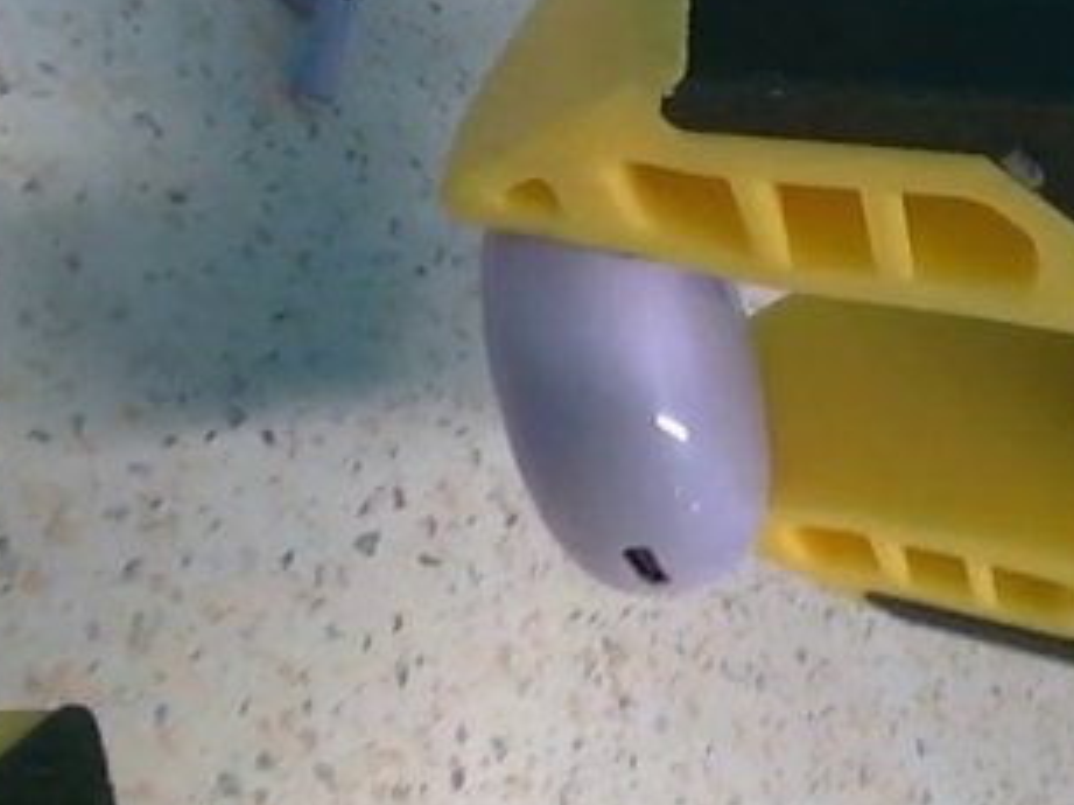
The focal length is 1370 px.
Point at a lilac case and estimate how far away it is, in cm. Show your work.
Position in the image: (627, 404)
Edges: (618, 256), (637, 588)
Apparent size = sqrt((637 - 618)**2 + (588 - 256)**2) = 333 px
Actual size ~ 3.3 cm
Distance from the camera = focal length * actual size / apparent size = 1370 * 3.3 / 333 = 13.6 cm
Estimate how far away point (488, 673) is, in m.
0.201
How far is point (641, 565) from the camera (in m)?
0.131
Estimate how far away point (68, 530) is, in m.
0.156
